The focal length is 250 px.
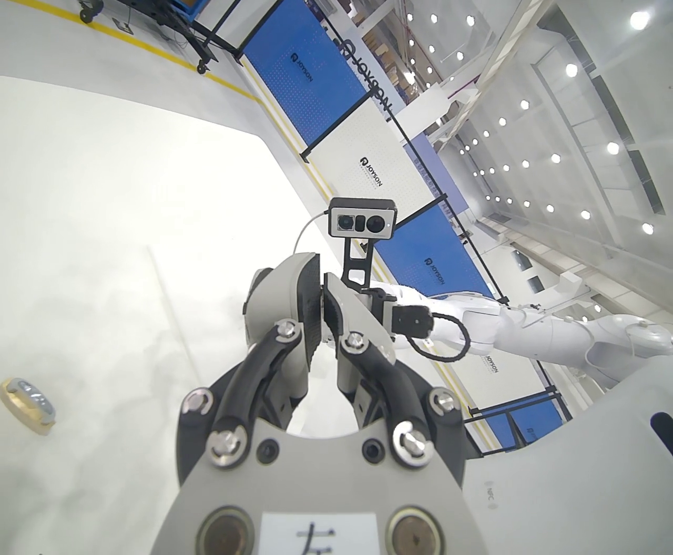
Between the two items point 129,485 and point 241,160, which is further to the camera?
point 241,160

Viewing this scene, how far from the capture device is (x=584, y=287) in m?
4.85

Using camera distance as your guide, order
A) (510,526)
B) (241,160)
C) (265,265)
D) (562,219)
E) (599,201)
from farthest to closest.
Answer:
(562,219)
(599,201)
(241,160)
(265,265)
(510,526)

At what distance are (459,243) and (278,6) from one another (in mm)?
3431

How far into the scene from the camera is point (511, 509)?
0.29m

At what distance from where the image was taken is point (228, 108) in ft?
7.20

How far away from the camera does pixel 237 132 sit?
0.64 m

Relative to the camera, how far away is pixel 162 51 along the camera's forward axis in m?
1.75

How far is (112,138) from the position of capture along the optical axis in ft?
1.12

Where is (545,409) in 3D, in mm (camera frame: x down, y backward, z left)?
(1762, -3150, -2915)

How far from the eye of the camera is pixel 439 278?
3.10 m

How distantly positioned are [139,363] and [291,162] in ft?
9.62

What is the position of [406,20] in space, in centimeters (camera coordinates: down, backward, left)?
(-571.4, -517.3, -174.9)

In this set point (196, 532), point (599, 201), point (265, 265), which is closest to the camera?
point (196, 532)

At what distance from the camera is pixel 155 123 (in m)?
0.42

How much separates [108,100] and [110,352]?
1.305 feet

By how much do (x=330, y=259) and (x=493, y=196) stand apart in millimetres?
7516

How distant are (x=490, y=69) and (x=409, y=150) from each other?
3143mm

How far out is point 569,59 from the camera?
3113 mm

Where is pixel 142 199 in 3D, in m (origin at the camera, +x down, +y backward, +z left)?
(-0.109, -0.339, 0.257)

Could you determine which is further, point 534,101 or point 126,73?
point 534,101

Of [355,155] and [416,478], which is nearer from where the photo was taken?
[416,478]

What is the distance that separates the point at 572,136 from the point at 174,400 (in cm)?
617.9
